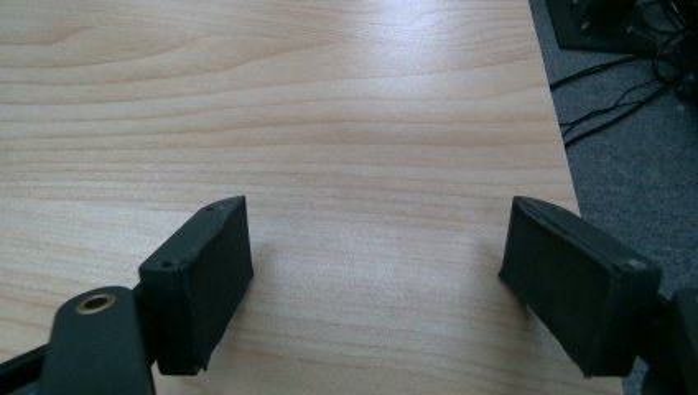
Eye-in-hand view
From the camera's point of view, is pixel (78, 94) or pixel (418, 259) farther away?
pixel (78, 94)
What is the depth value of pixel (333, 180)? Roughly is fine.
12 centimeters
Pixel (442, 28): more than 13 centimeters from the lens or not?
yes
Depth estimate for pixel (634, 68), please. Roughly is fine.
123 centimeters
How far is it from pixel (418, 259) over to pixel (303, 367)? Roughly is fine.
4 centimeters
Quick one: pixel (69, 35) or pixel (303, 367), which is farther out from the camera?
pixel (69, 35)
